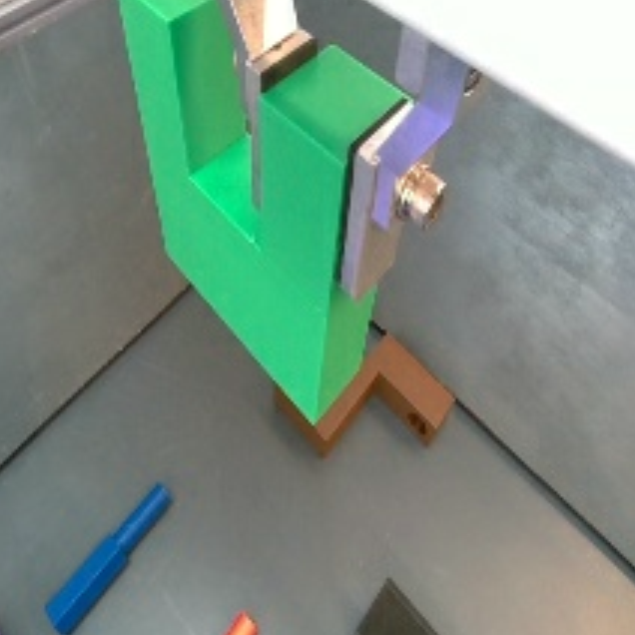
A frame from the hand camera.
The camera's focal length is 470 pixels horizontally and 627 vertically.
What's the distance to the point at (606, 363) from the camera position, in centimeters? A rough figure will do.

32 cm

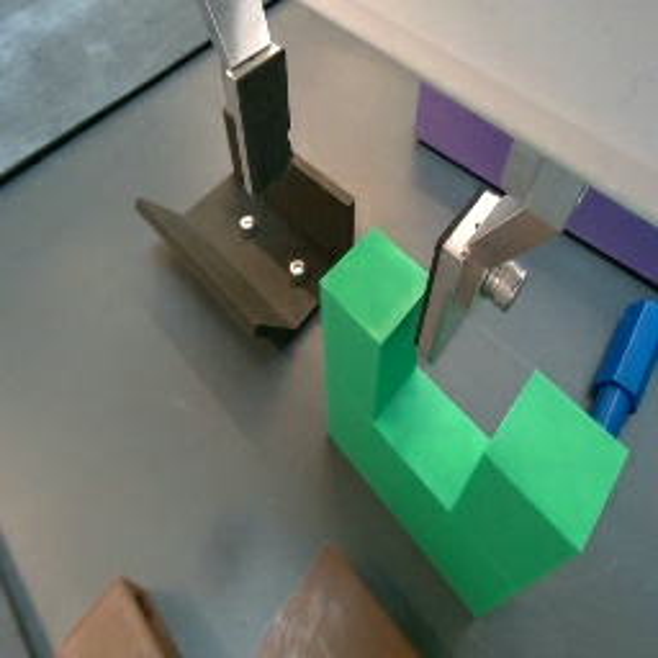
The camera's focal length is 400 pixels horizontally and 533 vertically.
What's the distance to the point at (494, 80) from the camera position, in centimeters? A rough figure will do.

7 cm

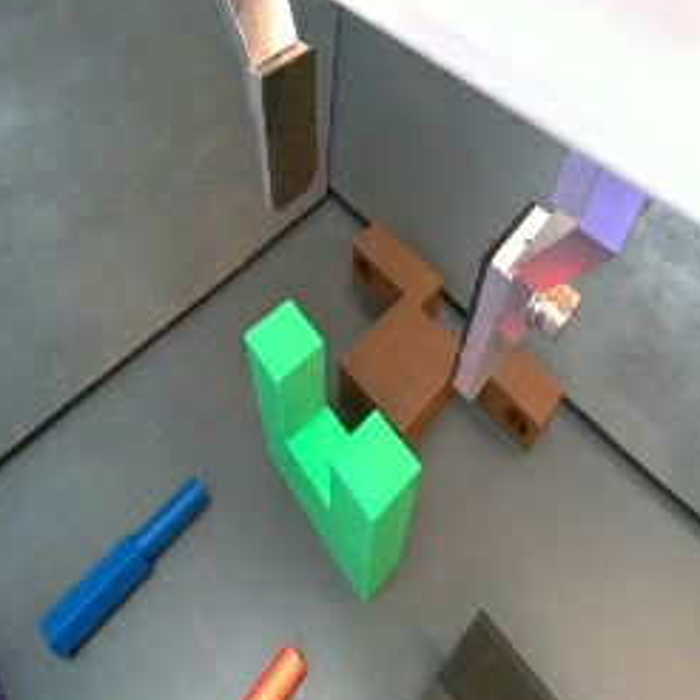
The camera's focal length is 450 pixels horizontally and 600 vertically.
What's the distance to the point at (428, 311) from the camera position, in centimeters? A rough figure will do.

35 cm

